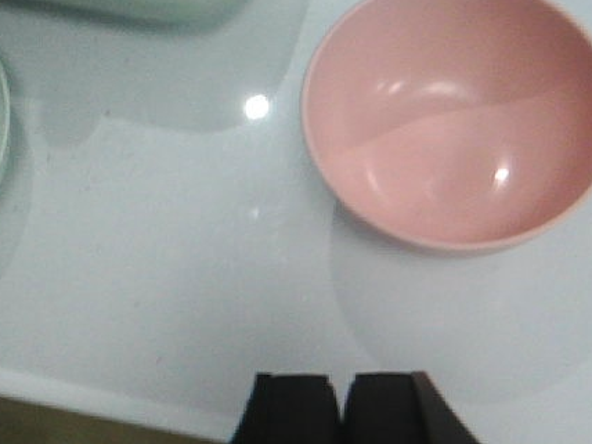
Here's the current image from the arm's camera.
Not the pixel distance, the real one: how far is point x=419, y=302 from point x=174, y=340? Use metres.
0.116 m

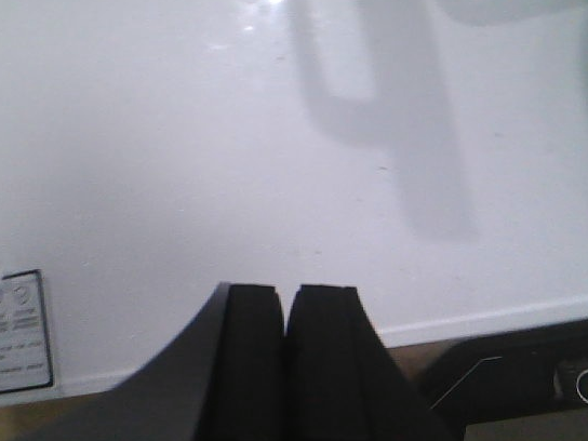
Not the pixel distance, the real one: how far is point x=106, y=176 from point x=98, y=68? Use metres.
0.069 m

